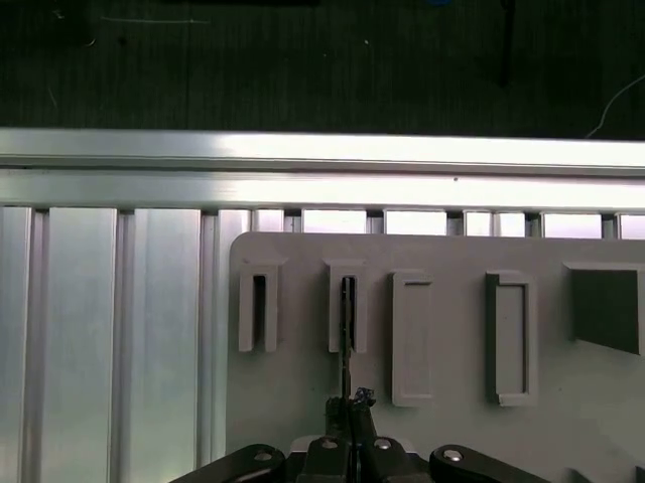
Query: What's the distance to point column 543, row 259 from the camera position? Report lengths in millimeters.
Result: 191
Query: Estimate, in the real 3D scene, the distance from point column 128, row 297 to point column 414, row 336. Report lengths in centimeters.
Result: 13.3
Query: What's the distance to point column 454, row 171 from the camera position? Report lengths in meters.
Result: 0.197
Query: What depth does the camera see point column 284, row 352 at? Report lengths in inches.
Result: 7.2
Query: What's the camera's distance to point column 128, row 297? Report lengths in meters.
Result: 0.187
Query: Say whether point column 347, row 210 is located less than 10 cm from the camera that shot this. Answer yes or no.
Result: No.
